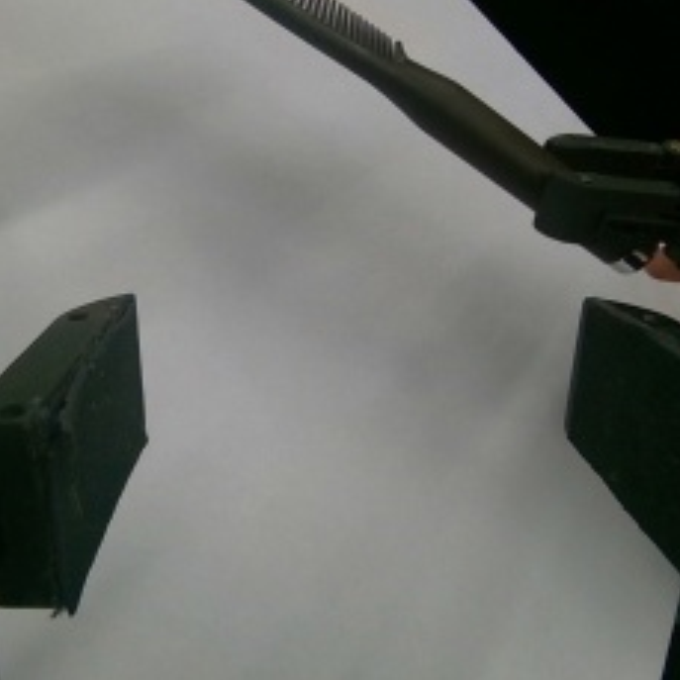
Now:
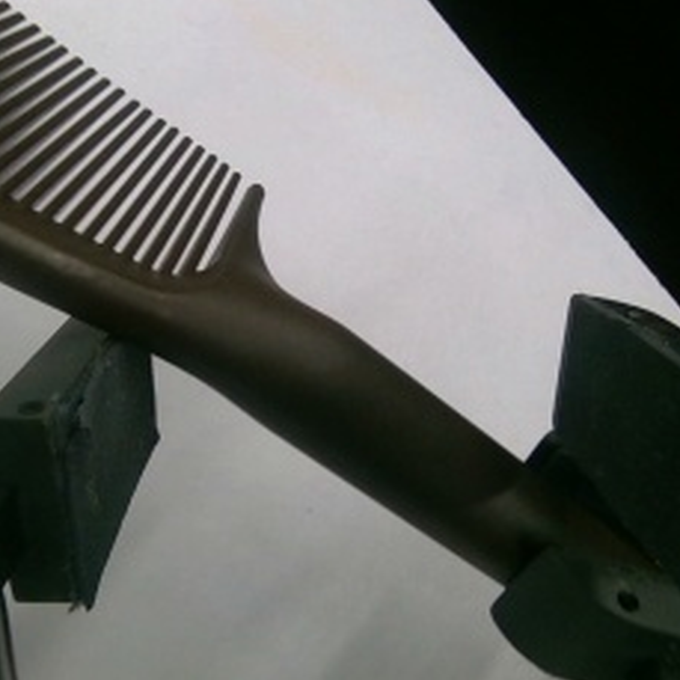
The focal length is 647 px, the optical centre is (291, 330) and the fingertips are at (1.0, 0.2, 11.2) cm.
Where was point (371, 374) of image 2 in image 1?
[467, 103]
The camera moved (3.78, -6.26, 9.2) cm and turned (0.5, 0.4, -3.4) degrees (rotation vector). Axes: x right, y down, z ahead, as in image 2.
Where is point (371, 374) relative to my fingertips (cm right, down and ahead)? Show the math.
Match in image 1: (467, 103)
Lens distortion: small
With the camera's turn undone = (467, 103) rotated by (-0.5, -0.4, 3.4) degrees = (475, 120)
Shift in y = 120 - 374 = -254 px
Pixels from centre = 120 - 330 = -210 px
Depth = (focal length × move down - pixels from centre × move ahead) / shift = (647 × (-6.26) - (-210) × 9.2) / (-254) = (-4050.22 - (-1932)) / (-254) = -2118.22 / (-254) = 8.3 cm
Right of the camera = (x - centre x) × depth / focal length = (371 - 291) × 8.3 / 647 = 1.0 cm
Down from the camera = (y - centre y) × depth / focal length = (374 - 330) × 8.3 / 647 = 0.6 cm
From the fingertips = (right, down, depth) - fingertips = (1.0, 0.6, 8.3) - (1.0, 0.2, 11.2) = (0.0, 0.4, -2.9) cm
Between the fingers? maybe
